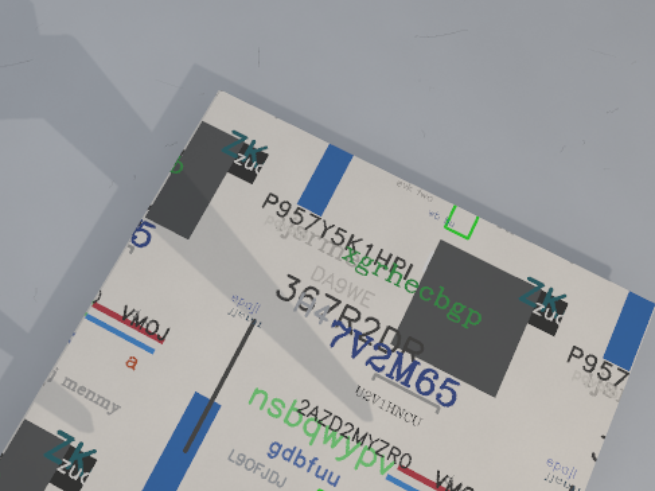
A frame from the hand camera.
Please give distance of the spot at x=252, y=306 from the book at x=310, y=381.
=> 3.0 cm
Please give distance of the spot at x=202, y=24 from the spot at x=417, y=370.
=> 14.9 cm
Please give distance of the spot at x=357, y=392 from the spot at x=230, y=260.
=> 5.9 cm
Please give distance of the spot at x=370, y=451 from the spot at x=190, y=366.
=> 6.2 cm
Figure out whether the book at x=310, y=381 or the spot at x=202, y=24 is nearer the camera.
=> the book at x=310, y=381
Tell me the distance from the camera to the spot at x=190, y=366.
=> 16.9 cm
Are the camera and the spot at x=357, y=392 separated by more than 29 cm?
=> no
How much distance separates the camera from the spot at x=417, y=370?
=> 17.3 cm
